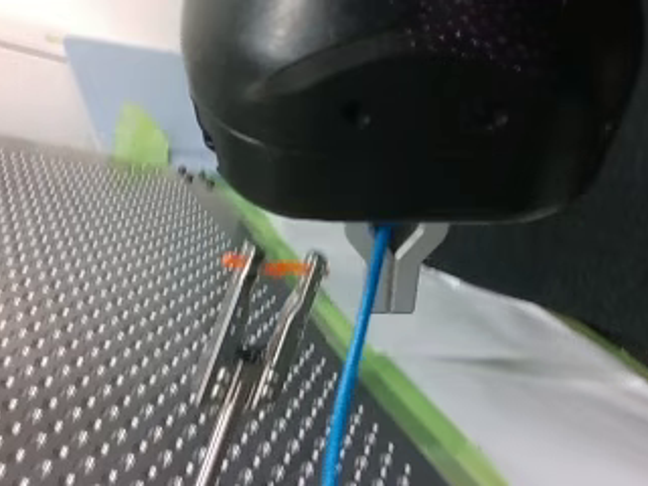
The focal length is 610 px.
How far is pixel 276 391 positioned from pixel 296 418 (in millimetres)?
184

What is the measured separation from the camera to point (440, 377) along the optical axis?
52.7 cm

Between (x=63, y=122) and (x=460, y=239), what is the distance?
0.76m

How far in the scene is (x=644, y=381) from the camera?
0.71 metres

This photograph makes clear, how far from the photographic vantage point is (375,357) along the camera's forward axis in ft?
1.70

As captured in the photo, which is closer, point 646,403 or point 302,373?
point 302,373

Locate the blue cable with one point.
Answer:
(351, 359)

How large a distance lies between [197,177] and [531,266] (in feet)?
1.56

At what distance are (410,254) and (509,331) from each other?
612 millimetres

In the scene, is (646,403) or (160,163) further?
(160,163)

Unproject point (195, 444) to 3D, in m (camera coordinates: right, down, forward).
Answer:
(-0.072, 0.114, 0.347)

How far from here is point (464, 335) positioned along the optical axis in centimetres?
65.3

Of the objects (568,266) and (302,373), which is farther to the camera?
(568,266)

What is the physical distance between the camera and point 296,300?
21.5 cm

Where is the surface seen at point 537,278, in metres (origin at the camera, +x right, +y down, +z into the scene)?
(0.298, 0.049, 0.848)

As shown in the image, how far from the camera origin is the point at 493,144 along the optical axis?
3.23 inches

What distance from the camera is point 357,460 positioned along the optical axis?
0.38 meters

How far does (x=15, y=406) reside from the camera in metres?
0.34
